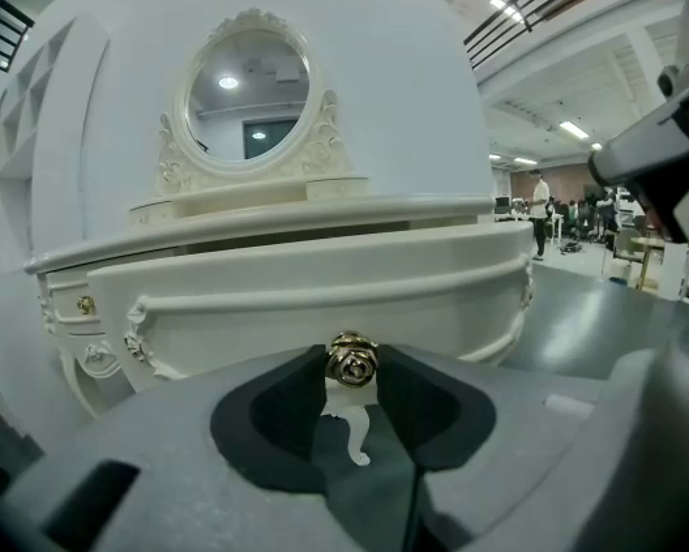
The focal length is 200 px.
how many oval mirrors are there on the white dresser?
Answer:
there is one oval mirror on the dresser.
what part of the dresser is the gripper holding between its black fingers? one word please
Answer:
knob
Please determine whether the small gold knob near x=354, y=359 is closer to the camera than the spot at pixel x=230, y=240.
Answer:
Yes
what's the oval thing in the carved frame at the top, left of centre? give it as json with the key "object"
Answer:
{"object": "mirror"}
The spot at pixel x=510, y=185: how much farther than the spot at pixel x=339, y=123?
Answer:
3728 millimetres
